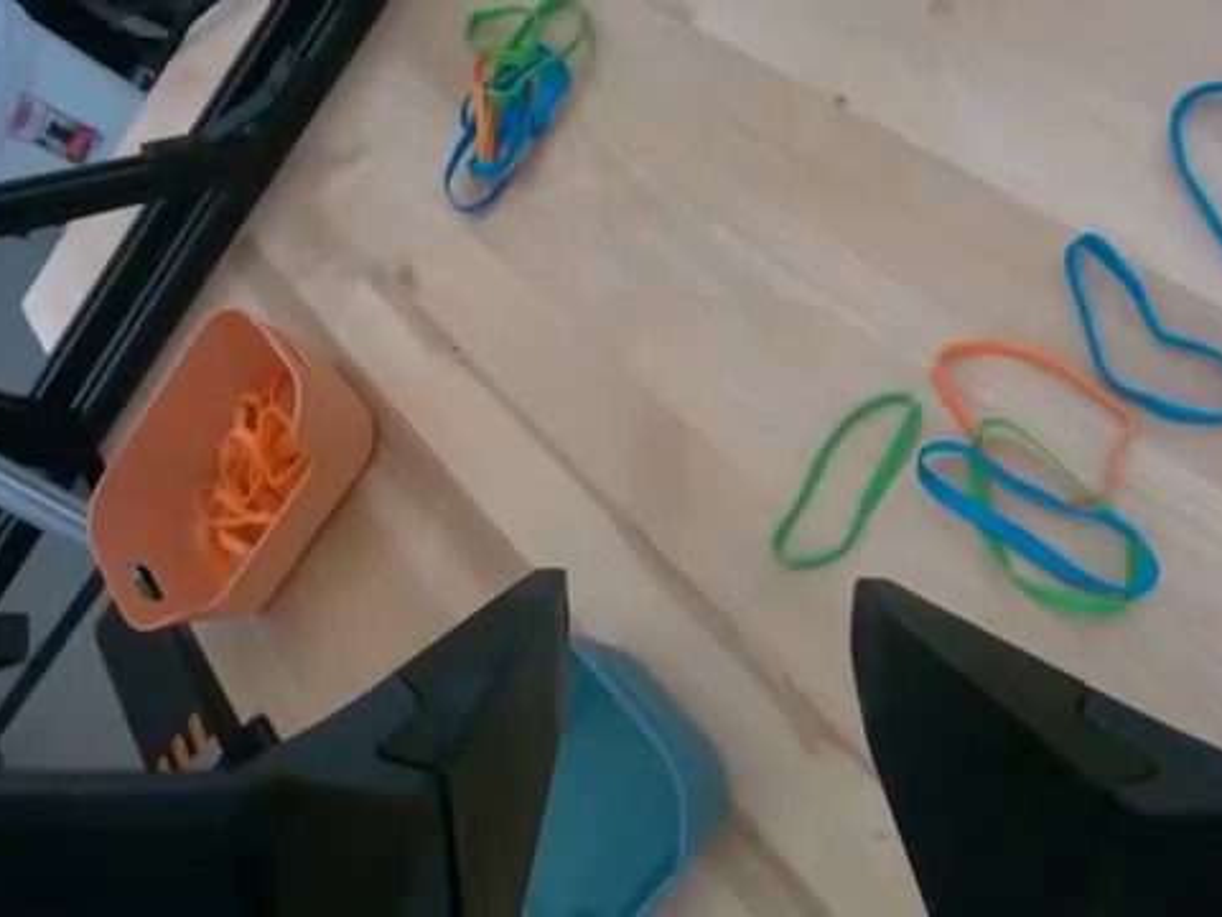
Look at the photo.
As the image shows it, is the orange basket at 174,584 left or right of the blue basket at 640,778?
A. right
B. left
B. left
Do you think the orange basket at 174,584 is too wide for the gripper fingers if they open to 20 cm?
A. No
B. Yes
A. No
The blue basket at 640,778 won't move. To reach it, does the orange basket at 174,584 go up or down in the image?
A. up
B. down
B. down
